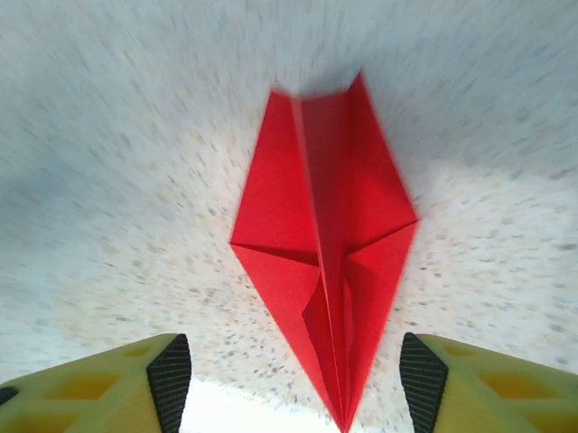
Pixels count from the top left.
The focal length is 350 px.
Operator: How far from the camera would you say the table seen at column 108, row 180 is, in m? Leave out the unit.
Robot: 0.240
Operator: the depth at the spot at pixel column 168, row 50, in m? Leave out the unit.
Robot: 0.234
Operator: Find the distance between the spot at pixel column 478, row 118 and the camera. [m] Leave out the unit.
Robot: 0.198
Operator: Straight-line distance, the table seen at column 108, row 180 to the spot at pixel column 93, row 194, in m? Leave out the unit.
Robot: 0.015
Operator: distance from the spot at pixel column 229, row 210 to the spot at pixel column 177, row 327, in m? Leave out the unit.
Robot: 0.084
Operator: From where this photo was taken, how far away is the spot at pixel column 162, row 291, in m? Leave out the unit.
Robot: 0.230
